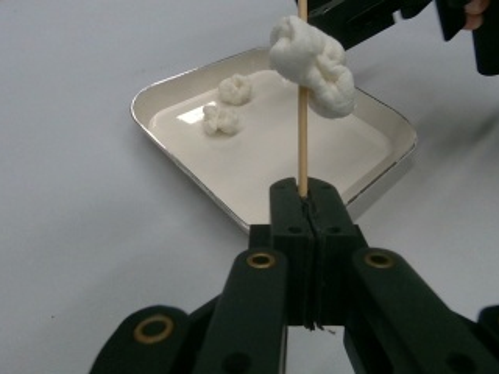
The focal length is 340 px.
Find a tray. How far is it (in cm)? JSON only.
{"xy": [362, 144], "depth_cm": 24.1}
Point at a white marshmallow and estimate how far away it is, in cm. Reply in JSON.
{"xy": [307, 53], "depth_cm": 9.7}
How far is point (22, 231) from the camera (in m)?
0.168
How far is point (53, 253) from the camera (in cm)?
16.2
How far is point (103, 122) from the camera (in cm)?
22.7
